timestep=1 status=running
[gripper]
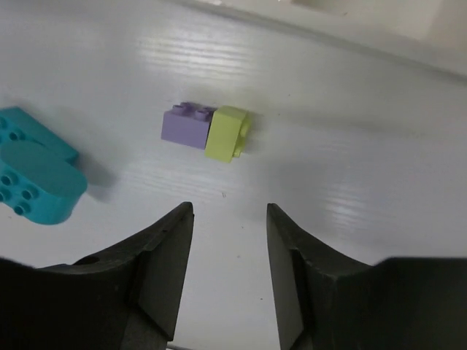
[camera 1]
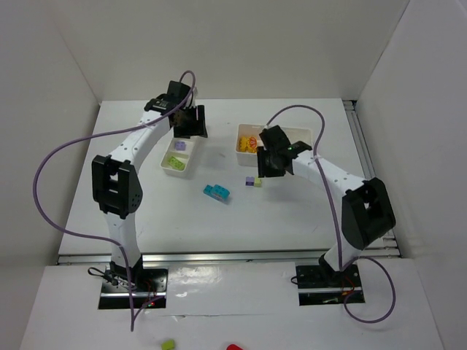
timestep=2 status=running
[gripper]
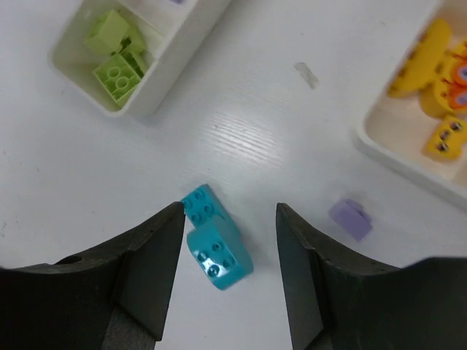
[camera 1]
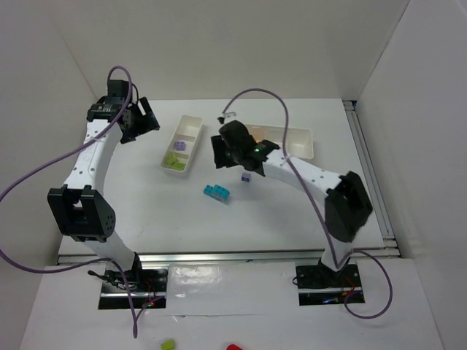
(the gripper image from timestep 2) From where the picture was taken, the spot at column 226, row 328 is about 31 centimetres away.
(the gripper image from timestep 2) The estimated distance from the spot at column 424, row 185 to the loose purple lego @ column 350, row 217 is 8 centimetres.
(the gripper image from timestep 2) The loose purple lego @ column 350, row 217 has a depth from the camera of 26 centimetres.
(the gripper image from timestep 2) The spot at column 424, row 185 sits 27 centimetres from the camera.
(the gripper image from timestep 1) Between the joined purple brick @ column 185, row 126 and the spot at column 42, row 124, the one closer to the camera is the joined purple brick @ column 185, row 126.
